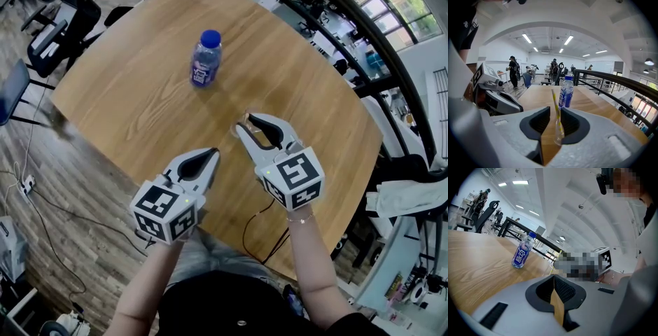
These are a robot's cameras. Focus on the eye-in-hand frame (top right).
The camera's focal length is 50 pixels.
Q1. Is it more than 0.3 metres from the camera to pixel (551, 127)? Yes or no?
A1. No

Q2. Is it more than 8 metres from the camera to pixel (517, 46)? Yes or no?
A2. No

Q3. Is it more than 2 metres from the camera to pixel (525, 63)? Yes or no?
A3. Yes

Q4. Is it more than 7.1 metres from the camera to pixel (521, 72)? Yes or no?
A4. No

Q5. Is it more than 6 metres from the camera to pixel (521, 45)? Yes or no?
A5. No

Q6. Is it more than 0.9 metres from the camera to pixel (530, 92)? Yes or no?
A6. No

